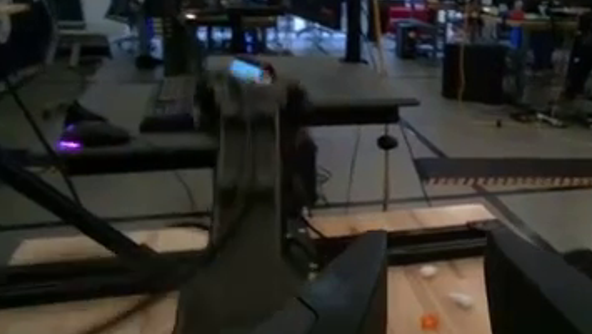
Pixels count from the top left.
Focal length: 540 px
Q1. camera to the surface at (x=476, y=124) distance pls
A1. ~435.8 centimeters

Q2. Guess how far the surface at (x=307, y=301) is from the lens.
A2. ~7.5 centimeters

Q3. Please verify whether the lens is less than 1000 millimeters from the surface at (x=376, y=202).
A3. No

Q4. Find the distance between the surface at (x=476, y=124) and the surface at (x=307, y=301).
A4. ~455.6 centimeters

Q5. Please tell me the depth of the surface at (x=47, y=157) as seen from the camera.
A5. ~109.0 centimeters

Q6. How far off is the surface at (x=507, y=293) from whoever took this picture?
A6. ~8.4 centimeters

